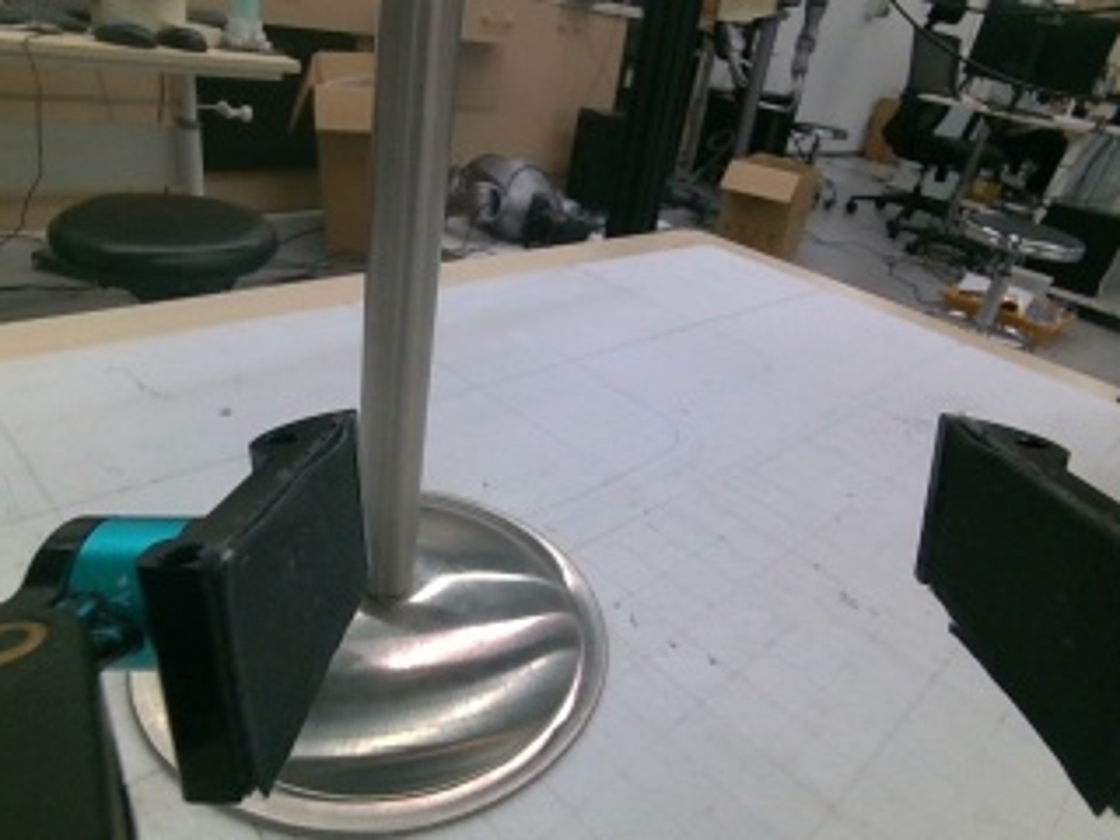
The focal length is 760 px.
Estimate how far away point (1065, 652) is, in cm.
7.6
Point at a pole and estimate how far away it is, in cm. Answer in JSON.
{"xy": [407, 299], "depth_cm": 19.2}
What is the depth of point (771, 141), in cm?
367.0
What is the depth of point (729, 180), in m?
2.990
